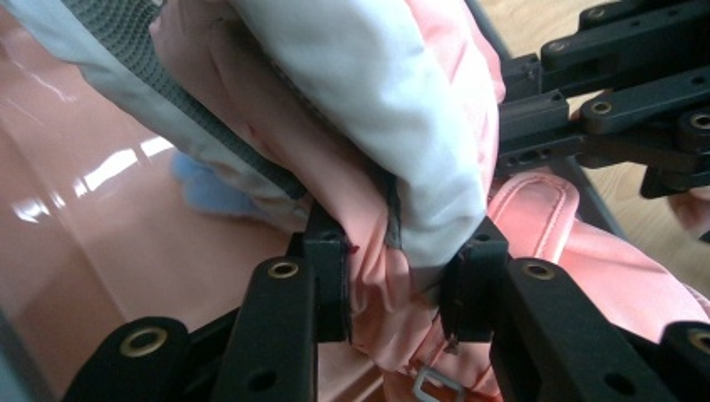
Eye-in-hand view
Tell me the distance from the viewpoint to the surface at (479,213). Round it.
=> approx. 3in
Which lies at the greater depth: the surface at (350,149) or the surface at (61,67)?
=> the surface at (61,67)
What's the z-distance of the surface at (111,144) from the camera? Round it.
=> approx. 7in
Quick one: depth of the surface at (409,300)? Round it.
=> approx. 3in
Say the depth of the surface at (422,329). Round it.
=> approx. 3in
